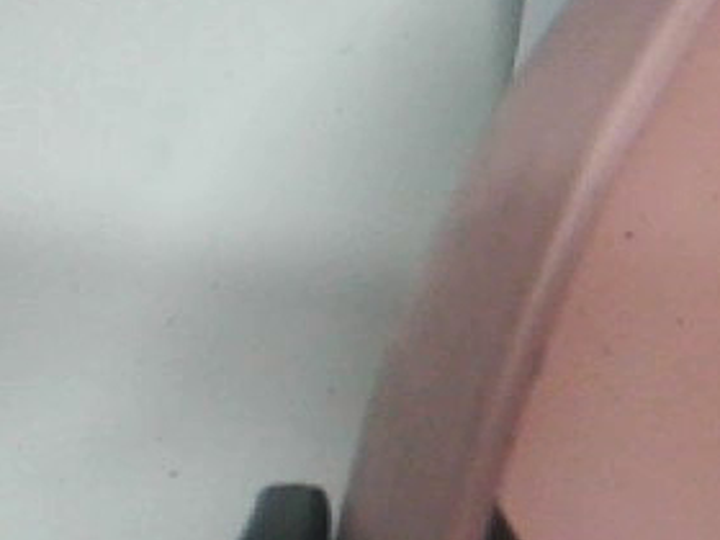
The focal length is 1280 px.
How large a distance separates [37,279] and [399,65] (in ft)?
0.20

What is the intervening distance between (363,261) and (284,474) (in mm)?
36

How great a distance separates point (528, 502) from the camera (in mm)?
128

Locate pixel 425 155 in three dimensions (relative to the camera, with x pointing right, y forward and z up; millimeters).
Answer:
(10, 201, 18)

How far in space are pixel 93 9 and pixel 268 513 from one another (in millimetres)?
89

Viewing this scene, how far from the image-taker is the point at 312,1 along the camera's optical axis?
18.8 centimetres

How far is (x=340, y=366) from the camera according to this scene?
7.95 inches

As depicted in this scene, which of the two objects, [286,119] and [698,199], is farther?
[286,119]

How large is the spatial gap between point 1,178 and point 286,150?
0.04m

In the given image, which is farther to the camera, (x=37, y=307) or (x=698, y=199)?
(x=37, y=307)

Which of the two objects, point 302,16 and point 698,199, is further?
point 302,16

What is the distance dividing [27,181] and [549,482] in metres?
0.09

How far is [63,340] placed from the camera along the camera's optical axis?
182mm

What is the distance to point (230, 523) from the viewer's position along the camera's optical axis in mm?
198

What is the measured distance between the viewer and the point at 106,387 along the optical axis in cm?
18.5

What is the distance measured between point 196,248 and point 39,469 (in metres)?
0.04

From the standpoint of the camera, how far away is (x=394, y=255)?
0.20m

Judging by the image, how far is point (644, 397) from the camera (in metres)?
0.14

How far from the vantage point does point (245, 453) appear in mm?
197

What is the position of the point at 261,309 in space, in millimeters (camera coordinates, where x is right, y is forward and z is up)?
(-15, 193, -6)

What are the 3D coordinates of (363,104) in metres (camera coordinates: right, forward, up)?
(0.001, 0.194, 0.025)
